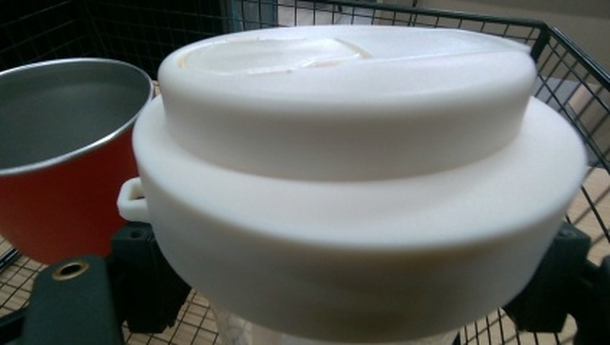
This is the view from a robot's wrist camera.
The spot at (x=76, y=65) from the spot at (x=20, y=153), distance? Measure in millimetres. I'd say 51 millimetres.
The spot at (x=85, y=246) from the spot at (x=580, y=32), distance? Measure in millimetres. I'd say 1600 millimetres.
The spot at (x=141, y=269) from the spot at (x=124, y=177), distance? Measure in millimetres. I'd say 63 millimetres.
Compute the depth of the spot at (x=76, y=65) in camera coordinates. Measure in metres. About 0.156 metres.
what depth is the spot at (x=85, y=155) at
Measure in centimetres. 10.3 centimetres, roughly.
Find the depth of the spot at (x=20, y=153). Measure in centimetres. Looks like 15.2 centimetres.
